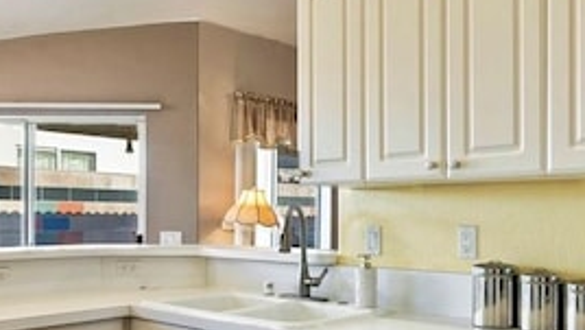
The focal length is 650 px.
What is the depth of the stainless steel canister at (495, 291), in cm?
198.5
